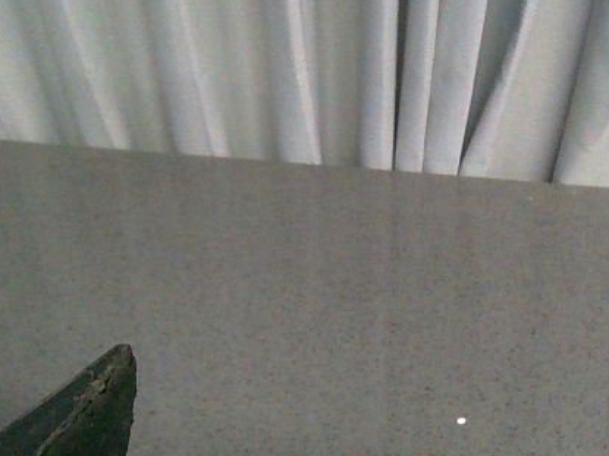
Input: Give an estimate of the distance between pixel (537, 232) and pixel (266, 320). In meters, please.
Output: Looks like 0.280 meters.
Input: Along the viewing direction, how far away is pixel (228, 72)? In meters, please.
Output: The depth is 0.696 meters.
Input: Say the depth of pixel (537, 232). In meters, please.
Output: 0.558 meters from the camera.
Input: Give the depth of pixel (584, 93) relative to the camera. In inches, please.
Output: Depth: 22.5 inches.
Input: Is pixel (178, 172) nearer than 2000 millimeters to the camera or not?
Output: Yes
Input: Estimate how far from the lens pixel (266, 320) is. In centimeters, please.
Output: I'd say 47.1 centimeters.
